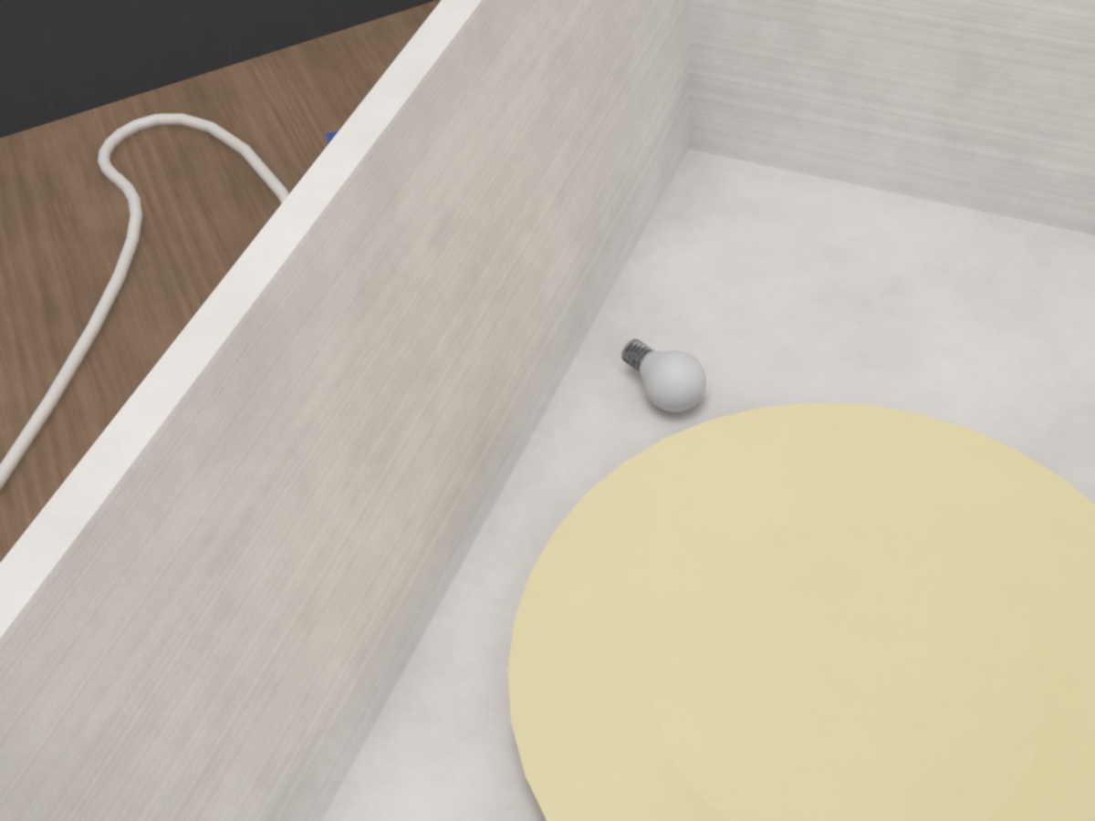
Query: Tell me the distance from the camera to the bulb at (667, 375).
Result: 600 mm
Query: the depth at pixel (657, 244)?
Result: 688 mm
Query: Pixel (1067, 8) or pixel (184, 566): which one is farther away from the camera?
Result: pixel (1067, 8)
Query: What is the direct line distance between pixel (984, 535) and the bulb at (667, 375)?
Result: 144 mm
